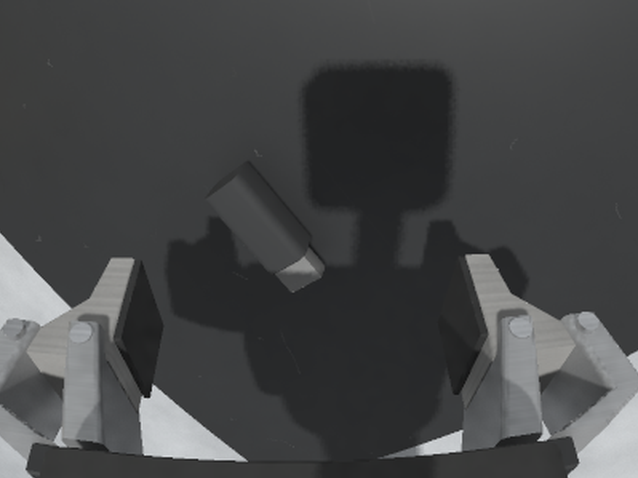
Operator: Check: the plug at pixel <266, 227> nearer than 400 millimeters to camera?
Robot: yep
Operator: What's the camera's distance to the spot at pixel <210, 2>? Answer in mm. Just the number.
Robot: 139
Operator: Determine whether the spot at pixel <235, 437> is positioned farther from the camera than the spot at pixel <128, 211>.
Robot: yep
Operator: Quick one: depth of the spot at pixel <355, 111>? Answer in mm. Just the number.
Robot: 150
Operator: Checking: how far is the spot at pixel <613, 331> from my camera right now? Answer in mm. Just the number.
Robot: 177
